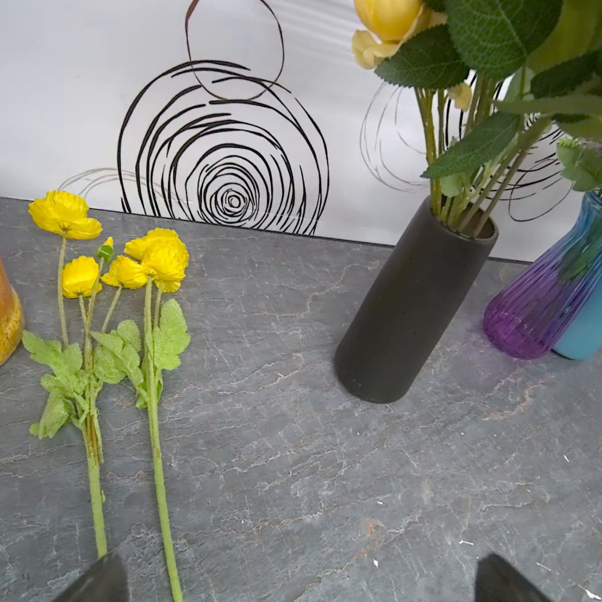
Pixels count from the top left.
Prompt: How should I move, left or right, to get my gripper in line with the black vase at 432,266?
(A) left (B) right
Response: B

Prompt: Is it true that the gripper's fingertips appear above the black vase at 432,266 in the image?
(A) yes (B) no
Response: B

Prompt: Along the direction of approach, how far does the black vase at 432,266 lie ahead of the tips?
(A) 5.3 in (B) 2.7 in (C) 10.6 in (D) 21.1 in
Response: C

